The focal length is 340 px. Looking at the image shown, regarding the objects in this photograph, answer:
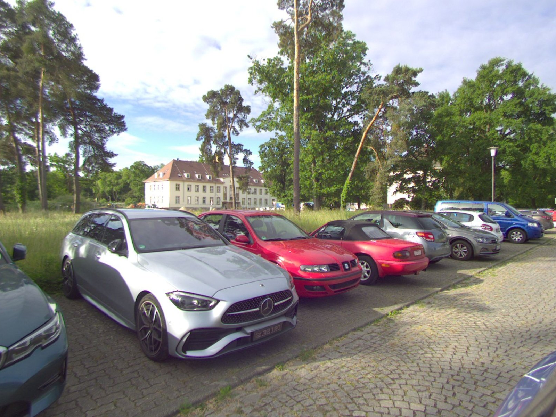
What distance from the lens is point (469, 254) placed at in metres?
10.8

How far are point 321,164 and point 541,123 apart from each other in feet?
119

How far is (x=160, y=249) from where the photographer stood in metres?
4.22

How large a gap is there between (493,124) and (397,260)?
62801 mm

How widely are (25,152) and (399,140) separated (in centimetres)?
4909

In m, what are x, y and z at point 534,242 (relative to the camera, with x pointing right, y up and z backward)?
(11.77, -1.50, -16.63)

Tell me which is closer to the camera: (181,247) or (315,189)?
(181,247)

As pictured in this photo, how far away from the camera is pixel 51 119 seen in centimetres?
3686

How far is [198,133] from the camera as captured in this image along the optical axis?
55.9 metres

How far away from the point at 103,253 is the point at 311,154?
45456 mm

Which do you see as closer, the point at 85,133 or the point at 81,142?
the point at 81,142

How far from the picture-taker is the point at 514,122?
56.4 meters

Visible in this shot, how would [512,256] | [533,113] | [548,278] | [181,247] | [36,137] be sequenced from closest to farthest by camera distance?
1. [181,247]
2. [548,278]
3. [512,256]
4. [36,137]
5. [533,113]

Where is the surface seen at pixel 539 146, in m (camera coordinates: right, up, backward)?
(40.85, 9.36, -56.54)

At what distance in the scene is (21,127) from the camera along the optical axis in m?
44.7

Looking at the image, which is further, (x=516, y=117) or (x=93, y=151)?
(x=516, y=117)

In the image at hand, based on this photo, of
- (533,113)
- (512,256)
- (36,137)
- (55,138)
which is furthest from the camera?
(533,113)

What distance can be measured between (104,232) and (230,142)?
5475 cm

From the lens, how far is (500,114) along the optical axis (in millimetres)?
58280

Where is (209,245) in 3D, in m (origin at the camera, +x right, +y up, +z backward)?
(-0.95, -0.49, -4.66)

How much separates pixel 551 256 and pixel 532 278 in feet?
16.0

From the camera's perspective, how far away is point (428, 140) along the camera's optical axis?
55527 mm

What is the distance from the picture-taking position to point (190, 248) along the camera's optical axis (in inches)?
166
